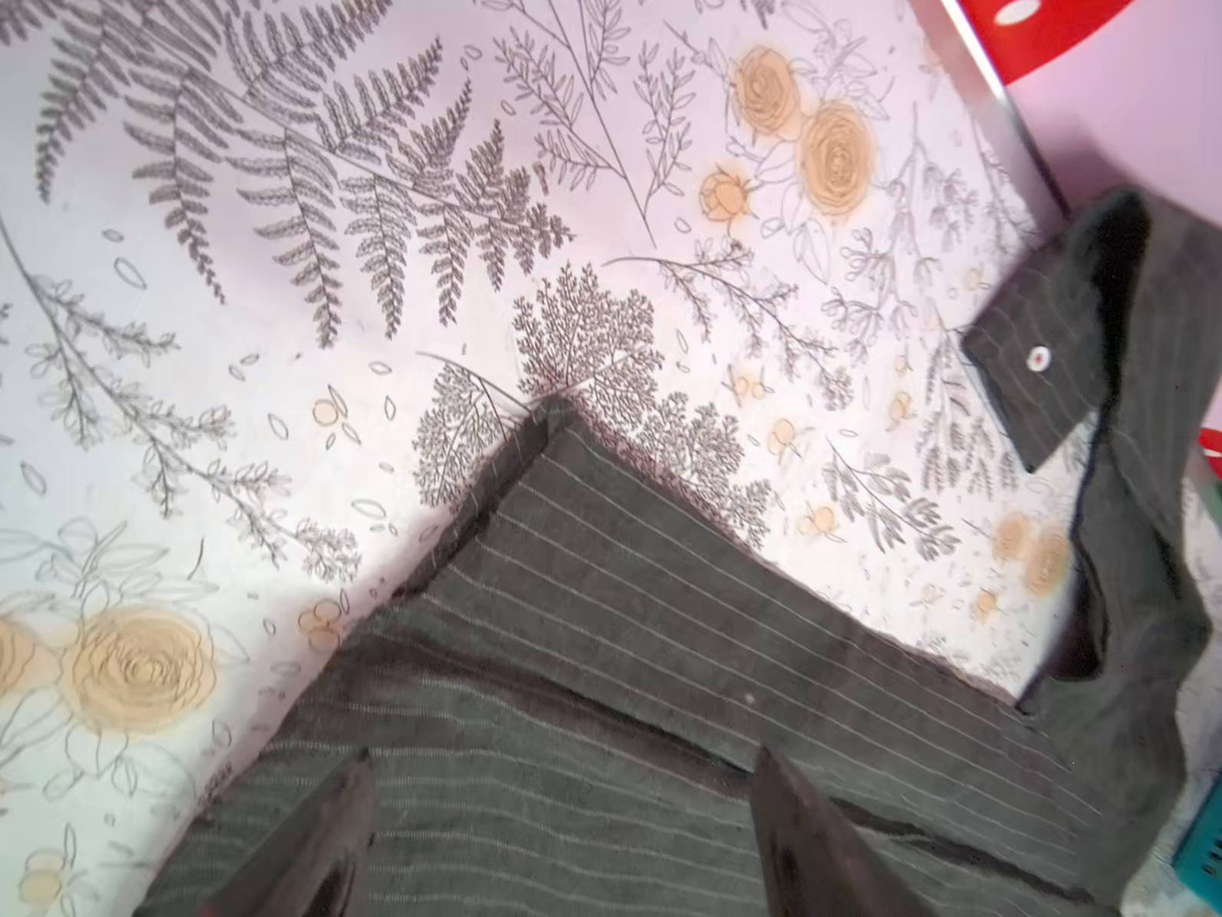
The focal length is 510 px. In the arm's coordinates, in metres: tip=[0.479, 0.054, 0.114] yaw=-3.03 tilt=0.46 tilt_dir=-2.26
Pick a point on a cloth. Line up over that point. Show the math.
Cloth: pixel (565, 695)
Where the gripper would land: (475, 601)
Error right in the image ≈ 0.036 m
Error up in the image ≈ -0.045 m
Image right, in the arm's axes = (cos(yaw), sin(yaw)) = (cos(-3.03), sin(-3.03)) = (-0.994, -0.111)
Image up, in the arm's axes = (-sin(yaw), cos(yaw)) = (0.111, -0.994)
Move = error right × image right + error up × image up = 0.036 × (-0.994, -0.111) + (-0.045) × (0.111, -0.994) = (-0.041, 0.041) m
Target = tip + move = (0.479, 0.054) + (-0.041, 0.041) = (0.438, 0.095) m
Distance to move = √((-0.041)² + 0.041²) = 0.058 m
Lined up before the move (within 0.02 m)? 0.058 ≥ 0.02, so no
